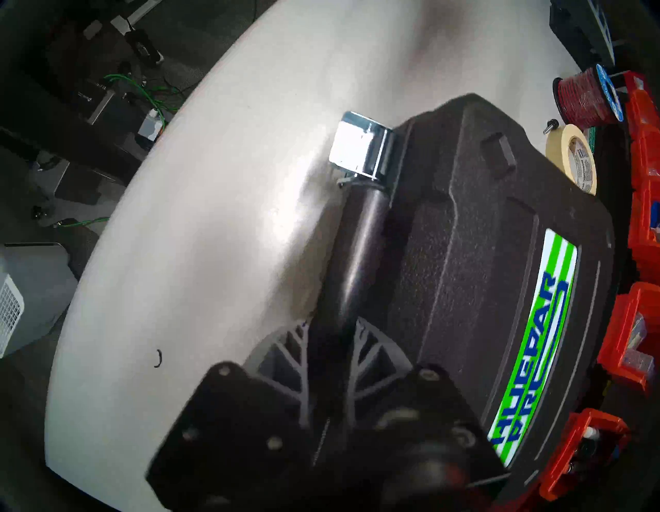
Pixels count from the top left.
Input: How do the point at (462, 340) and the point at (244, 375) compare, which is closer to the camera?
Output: point at (244, 375)
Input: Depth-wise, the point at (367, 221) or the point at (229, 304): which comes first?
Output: point at (367, 221)
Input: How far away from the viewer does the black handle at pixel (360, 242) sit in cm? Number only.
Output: 12.3
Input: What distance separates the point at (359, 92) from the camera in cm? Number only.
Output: 21.1
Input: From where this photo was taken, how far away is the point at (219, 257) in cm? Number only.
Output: 18.7
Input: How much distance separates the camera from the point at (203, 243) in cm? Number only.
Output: 18.4
